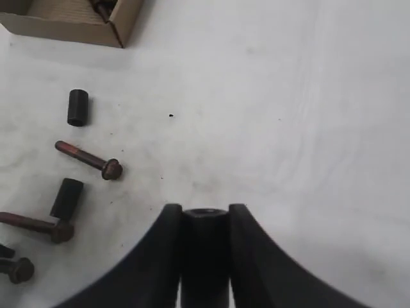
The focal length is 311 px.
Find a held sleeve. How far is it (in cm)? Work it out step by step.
Position in the image: (205, 251)
Edges: (182, 258), (230, 258)
Apparent size = 230 − 182 = 48 px
Actual size ≈ 1.6 cm
Depth = focal length × actual size ÷ apparent size = 311 × 1.6 ÷ 48 = 10.4 cm
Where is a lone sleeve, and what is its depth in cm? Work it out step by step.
Position in the image: (77, 106)
Edges: (77, 126), (79, 89)
Apparent size = √((79 − 77)² + (126 − 89)²) = 37 px
Actual size ≈ 3.8 cm
Depth = focal length × actual size ÷ apparent size = 311 × 3.8 ÷ 37 = 31.9 cm
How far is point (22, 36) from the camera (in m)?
0.38
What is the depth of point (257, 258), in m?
0.08
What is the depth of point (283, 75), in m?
0.31
